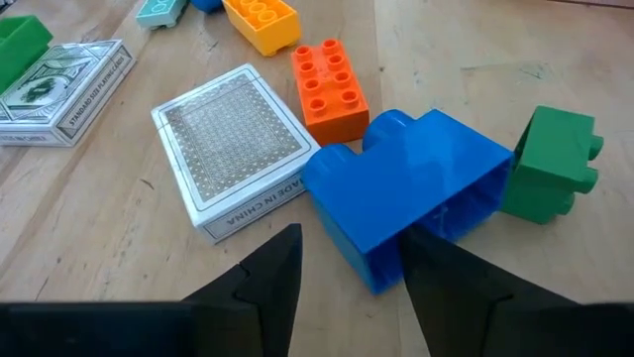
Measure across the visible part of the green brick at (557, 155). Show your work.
Physical size ~ 4.4 cm
Edge pixels: (542, 223), (568, 111)
Size in pixels = sqrt((568 - 542)**2 + (223 - 111)**2) = 115 px
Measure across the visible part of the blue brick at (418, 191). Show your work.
Physical size ~ 5.9 cm
Edge pixels: (370, 124), (453, 240)
Size in pixels = sqrt((453 - 370)**2 + (240 - 124)**2) = 143 px
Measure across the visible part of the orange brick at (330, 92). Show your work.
Physical size ~ 3.1 cm
Edge pixels: (300, 99), (359, 86)
Size in pixels = sqrt((359 - 300)**2 + (99 - 86)**2) = 60 px
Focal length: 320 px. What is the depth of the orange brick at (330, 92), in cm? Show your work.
Depth = focal length * physical size / size in pixels = 320 * 3.1 / 60 = 16.5 cm
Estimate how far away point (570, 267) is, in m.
0.118
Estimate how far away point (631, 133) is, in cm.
14.6
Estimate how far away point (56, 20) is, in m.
0.328
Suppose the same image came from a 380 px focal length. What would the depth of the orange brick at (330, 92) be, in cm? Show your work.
Depth = focal length * physical size / size in pixels = 380 * 3.1 / 60 = 19.6 cm
